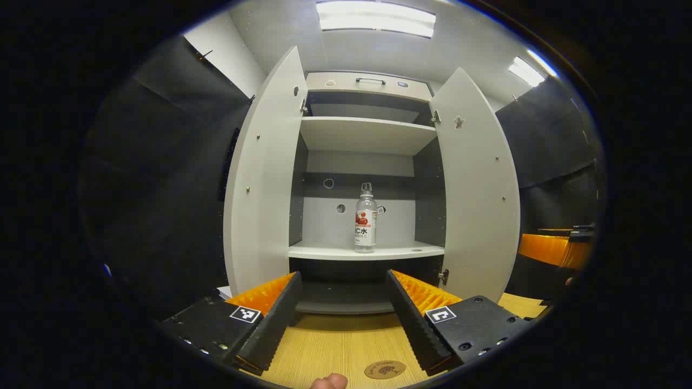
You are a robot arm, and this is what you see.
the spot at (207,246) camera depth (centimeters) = 65.4
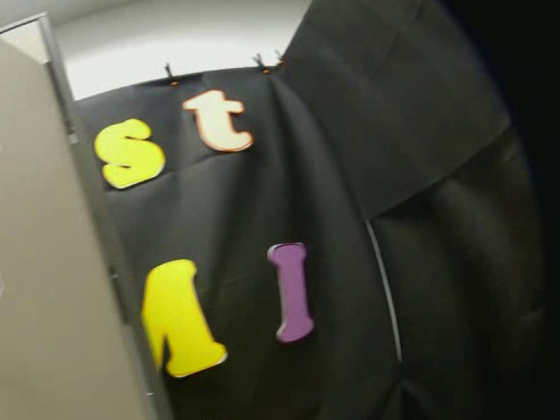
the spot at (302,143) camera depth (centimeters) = 102.4
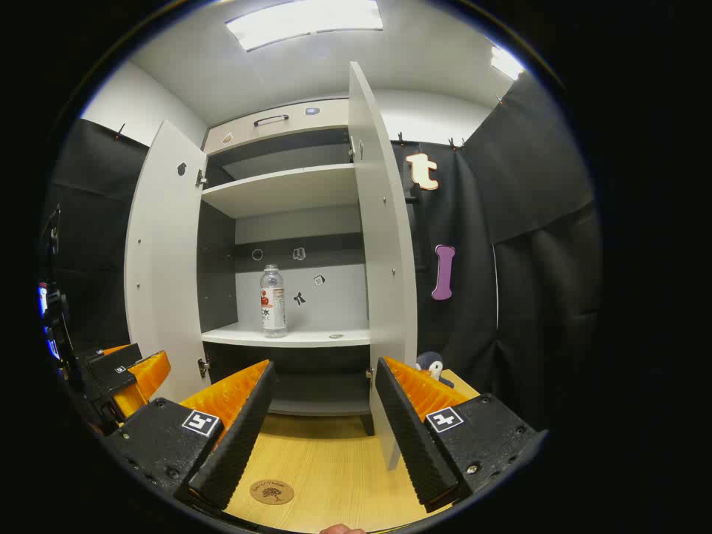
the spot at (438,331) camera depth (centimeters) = 96.9
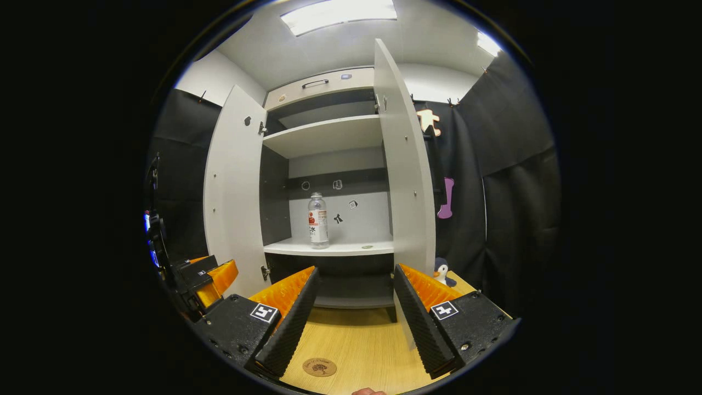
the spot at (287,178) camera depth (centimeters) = 75.0
